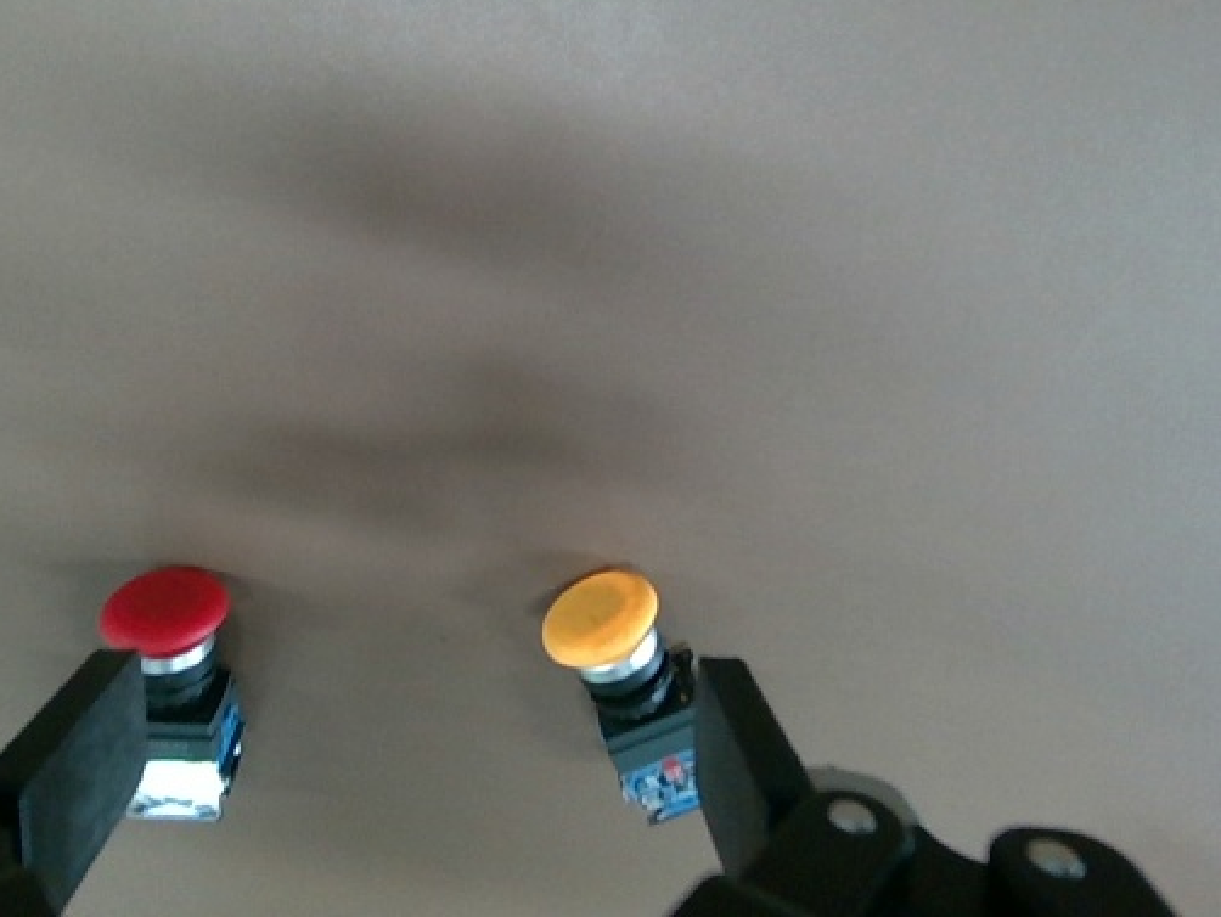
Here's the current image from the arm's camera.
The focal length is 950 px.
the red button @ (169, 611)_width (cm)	3.7
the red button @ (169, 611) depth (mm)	292
